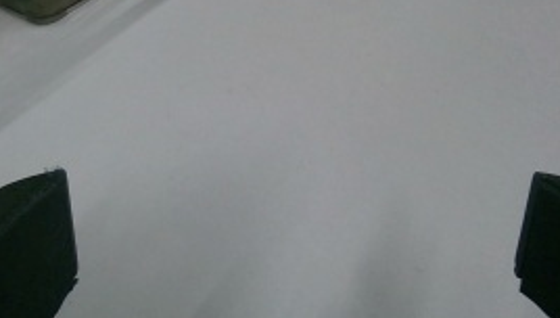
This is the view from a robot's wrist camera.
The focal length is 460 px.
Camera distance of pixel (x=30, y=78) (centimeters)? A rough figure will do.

approx. 19 centimeters

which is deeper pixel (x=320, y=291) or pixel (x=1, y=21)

pixel (x=1, y=21)

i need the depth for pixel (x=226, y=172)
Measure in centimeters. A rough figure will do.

approx. 17 centimeters

